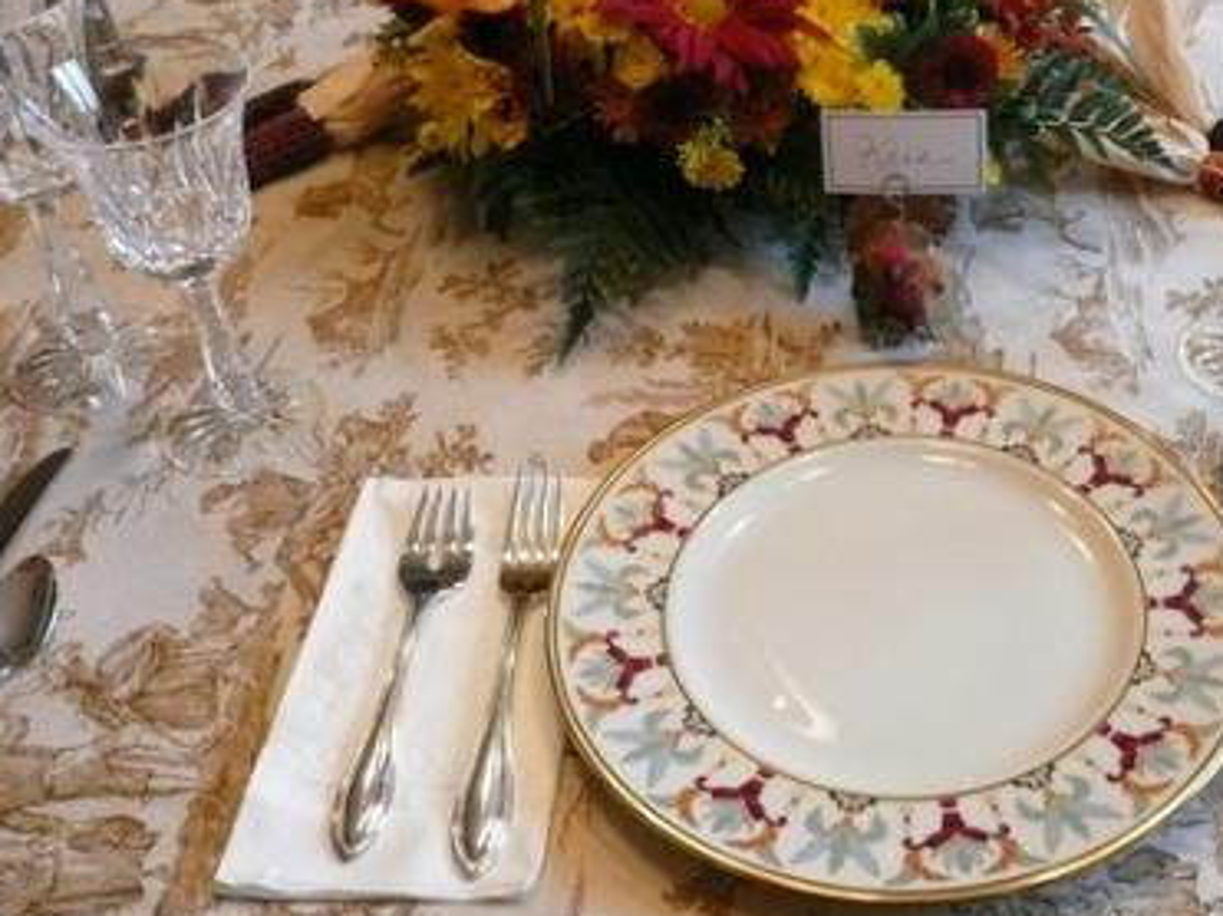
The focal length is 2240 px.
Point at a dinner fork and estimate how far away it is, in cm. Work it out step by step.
Location: (519, 598)
Opposite edges: (473, 878), (542, 459)
Span in the image = √((542 - 473)² + (878 - 459)²) = 425 px
Physical span ≈ 16.6 cm
Distance from the camera = focal length × physical span / span in the image = 2240 × 16.6 / 425 = 87.5 cm
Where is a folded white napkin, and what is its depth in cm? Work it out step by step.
Location: (420, 726)
Opposite edges: (341, 897), (482, 479)
Span in the image = √((482 - 341)² + (897 - 479)²) = 441 px
Physical span ≈ 16.3 cm
Distance from the camera = focal length × physical span / span in the image = 2240 × 16.3 / 441 = 82.8 cm
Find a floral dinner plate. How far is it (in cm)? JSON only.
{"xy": [904, 630], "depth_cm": 85.9}
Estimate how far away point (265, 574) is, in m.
0.90
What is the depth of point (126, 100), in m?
1.01
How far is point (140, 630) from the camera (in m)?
0.87
